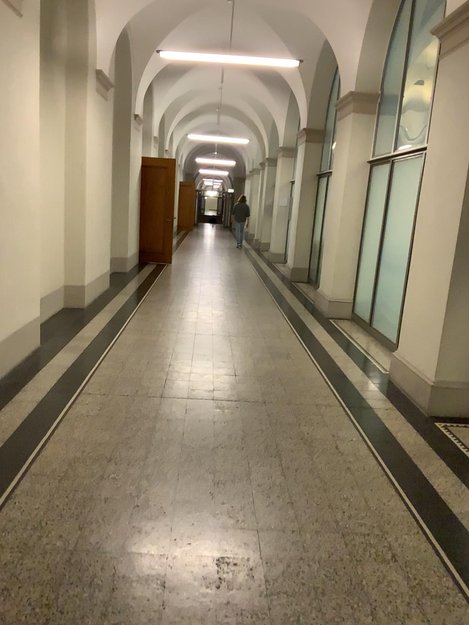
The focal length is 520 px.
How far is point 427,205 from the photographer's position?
14.3ft

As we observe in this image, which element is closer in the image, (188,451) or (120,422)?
(188,451)

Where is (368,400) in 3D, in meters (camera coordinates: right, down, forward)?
(1.08, 0.73, 4.23)

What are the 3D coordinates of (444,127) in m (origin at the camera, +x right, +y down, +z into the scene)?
(1.66, -1.46, 4.14)

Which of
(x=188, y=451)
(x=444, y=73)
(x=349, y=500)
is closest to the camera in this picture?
(x=349, y=500)

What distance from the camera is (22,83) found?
3.91 m

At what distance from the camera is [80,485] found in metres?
2.69

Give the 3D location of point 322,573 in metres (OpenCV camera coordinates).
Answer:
(0.36, 1.10, 2.18)

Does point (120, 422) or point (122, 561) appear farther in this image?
point (120, 422)

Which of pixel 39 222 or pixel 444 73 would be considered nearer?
pixel 444 73

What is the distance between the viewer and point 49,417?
3.46 m

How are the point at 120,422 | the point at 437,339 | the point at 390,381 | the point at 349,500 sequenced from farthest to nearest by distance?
the point at 390,381 > the point at 437,339 > the point at 120,422 > the point at 349,500

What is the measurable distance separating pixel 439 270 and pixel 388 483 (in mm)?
1894

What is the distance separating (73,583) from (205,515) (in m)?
0.70

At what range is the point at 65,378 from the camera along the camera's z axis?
4172 mm

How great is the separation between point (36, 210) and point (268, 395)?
2613 mm

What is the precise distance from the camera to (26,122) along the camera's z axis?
13.3 ft

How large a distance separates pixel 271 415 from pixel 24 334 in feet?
7.65

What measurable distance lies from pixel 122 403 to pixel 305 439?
1.35 meters

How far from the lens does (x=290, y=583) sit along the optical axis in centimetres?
211

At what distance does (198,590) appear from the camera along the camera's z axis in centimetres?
203

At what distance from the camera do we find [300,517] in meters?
2.56

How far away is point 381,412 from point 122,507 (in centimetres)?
223
